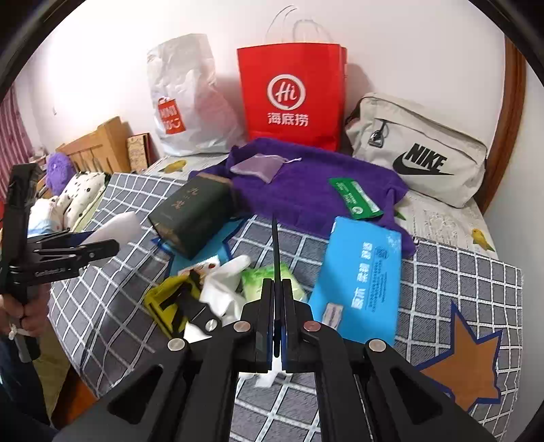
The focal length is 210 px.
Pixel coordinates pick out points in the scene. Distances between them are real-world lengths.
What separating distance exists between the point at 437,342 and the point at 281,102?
0.51m

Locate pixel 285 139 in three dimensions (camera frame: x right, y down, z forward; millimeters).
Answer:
(22, -218, 466)

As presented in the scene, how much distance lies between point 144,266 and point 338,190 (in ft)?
1.15

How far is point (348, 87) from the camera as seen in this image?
421 millimetres

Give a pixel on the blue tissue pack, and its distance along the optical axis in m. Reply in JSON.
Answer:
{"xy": [360, 272], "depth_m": 0.188}

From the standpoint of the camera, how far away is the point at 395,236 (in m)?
0.22

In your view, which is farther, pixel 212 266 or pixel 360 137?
pixel 360 137

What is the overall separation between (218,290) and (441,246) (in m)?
0.32

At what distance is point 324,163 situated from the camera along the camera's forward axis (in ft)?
1.41

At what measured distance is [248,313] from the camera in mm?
89

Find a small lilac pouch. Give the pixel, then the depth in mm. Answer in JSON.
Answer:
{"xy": [257, 168], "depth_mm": 396}

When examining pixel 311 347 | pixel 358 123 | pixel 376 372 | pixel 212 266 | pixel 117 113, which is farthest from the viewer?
pixel 117 113

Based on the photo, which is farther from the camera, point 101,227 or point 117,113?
point 117,113

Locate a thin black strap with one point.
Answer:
[276, 245]

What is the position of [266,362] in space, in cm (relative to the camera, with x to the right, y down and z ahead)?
(-0.3, 4.7, 6.4)

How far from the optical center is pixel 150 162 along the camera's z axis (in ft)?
2.60

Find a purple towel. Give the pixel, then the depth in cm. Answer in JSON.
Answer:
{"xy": [306, 190], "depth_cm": 37.2}

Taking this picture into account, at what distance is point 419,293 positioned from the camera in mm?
219

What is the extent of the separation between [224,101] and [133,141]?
1.988 feet

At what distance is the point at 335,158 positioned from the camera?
0.41 m

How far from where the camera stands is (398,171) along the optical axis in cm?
36.3
